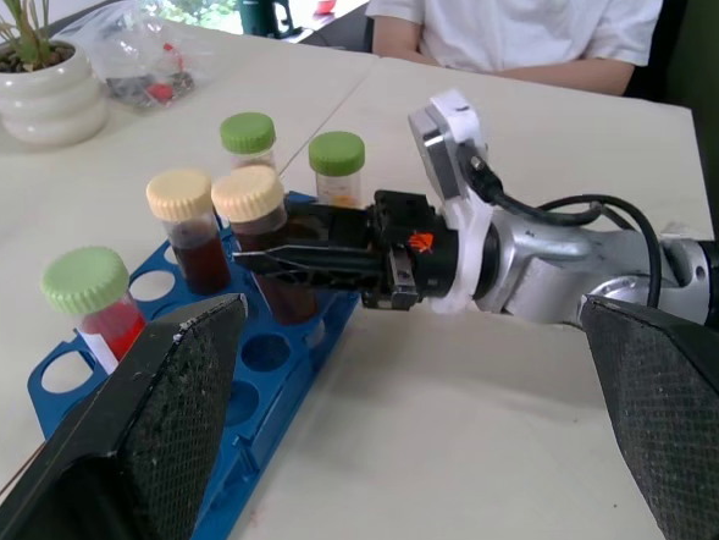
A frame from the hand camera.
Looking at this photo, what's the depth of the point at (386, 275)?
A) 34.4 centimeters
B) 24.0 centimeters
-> B
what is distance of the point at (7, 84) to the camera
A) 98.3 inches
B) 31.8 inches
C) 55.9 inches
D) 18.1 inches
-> D
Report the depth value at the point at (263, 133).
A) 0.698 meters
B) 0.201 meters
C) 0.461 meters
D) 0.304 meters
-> D
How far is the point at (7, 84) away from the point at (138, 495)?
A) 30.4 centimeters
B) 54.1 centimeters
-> B
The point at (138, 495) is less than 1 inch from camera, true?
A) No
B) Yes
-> A
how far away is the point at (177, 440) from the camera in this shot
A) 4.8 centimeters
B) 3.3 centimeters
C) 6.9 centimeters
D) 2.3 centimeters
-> C
